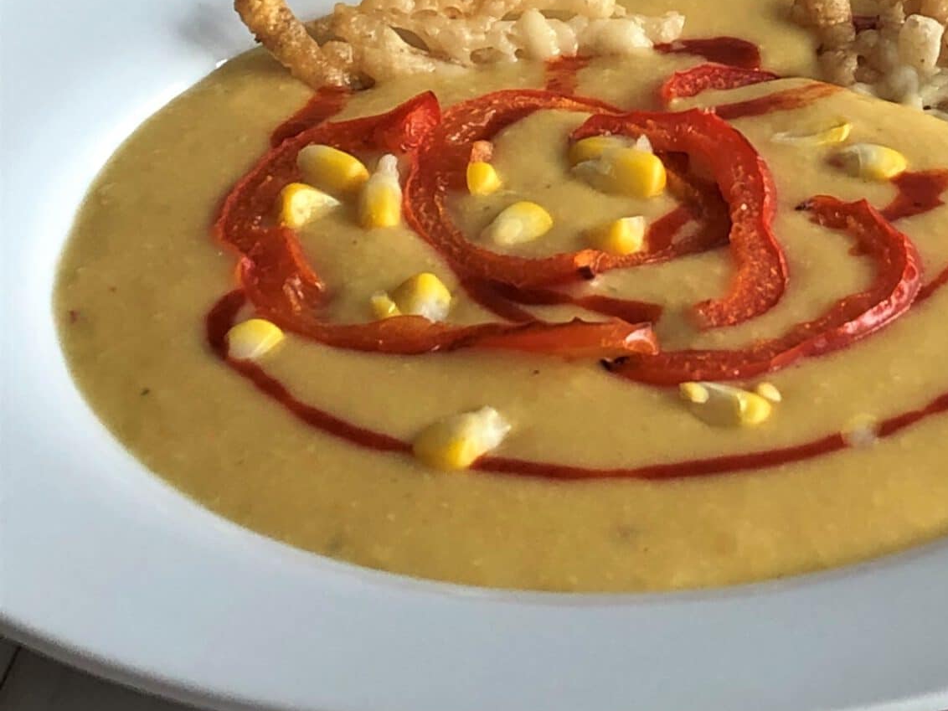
Say the depth of the grilled pepper ring near (820, 327).
43.9 centimeters

What's the camera's distance to the fried cheese garnish near (463, 7)?
50.9 centimeters

Tell me the distance between the fried cheese garnish near (463, 7) and the grilled pepper ring near (820, 327).
9.8 centimeters

Is the spot at (251, 2) or the spot at (244, 509) the nearer one?
the spot at (244, 509)

Checking: how far is the spot at (386, 127) from my camera right now?
48.3 centimeters

Depth estimate for the spot at (78, 26), please.
50.9 centimeters

